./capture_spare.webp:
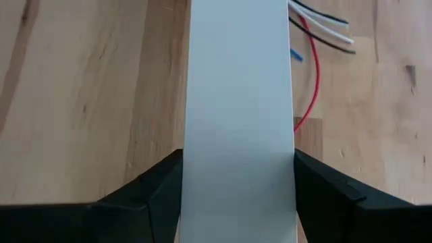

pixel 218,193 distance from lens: 9 centimeters
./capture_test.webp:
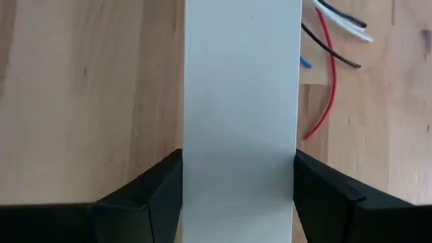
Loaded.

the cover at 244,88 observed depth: 9 centimeters
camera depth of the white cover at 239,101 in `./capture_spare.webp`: 9 centimeters
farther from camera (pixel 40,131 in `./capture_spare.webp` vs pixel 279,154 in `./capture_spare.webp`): pixel 40,131 in `./capture_spare.webp`
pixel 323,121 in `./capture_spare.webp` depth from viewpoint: 15 centimeters
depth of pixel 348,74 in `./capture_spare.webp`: 16 centimeters
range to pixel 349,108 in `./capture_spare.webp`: 15 centimeters
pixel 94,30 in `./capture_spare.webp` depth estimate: 15 centimeters
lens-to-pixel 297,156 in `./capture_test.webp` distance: 9 centimeters
